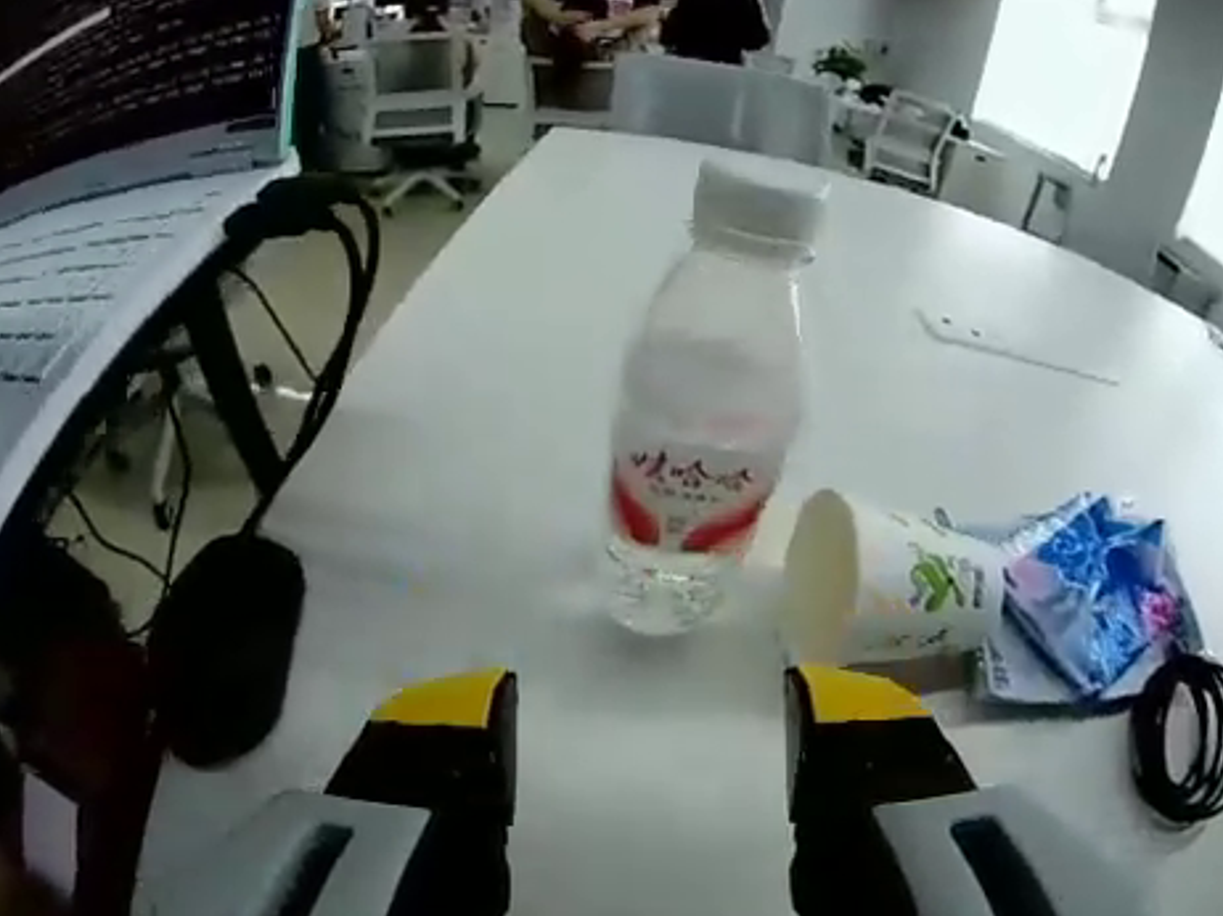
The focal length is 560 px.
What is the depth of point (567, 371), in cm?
34.0
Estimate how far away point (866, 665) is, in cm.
21.1
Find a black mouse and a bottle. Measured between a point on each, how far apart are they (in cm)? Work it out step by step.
Black mouse: pixel (221, 644), depth ~ 15.4 cm
Bottle: pixel (708, 406), depth ~ 13.7 cm
Gap in the image plane ~ 19.8 cm
Depth gap = 15.4 - 13.7 = 1.7 cm
Distance = sqrt(gap in the image plane**2 + depth gap**2) = sqrt(19.8**2 + 1.7**2) = 19.9 cm
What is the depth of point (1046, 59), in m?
2.543
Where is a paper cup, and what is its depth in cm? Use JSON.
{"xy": [885, 586], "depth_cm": 17.6}
